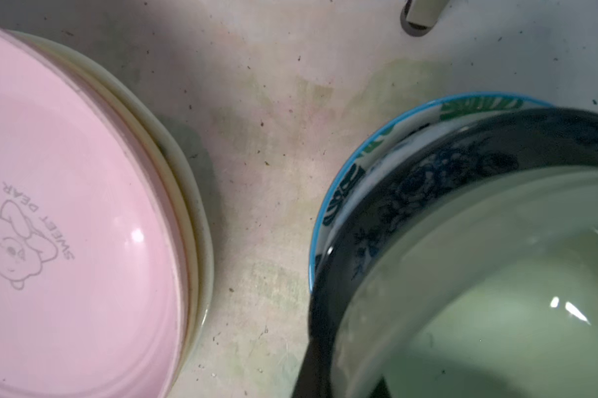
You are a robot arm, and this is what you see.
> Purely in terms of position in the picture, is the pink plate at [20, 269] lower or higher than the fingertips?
higher
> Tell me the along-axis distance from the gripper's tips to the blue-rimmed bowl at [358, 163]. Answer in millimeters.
45 millimeters
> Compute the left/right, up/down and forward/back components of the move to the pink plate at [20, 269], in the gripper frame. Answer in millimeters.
157 millimeters to the left, 32 millimeters down and 67 millimeters forward
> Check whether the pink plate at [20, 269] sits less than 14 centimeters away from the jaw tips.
no
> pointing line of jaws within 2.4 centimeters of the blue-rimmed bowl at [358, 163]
no
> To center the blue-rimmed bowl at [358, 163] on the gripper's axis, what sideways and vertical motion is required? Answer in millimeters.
10 millimeters to the right and 34 millimeters up
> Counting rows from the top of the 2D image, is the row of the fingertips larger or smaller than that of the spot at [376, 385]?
smaller
